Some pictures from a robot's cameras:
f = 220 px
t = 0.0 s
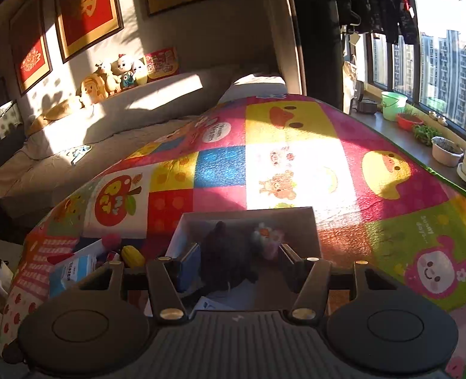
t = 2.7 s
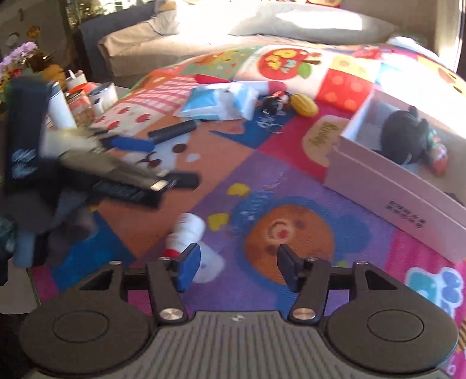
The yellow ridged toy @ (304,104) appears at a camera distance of 12.8 inches.
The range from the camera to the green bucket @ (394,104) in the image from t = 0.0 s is 75.0 inches.
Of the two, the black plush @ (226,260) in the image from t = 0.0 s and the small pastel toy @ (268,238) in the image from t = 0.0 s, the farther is the small pastel toy.
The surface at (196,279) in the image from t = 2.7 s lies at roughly 7.0 inches from the camera.
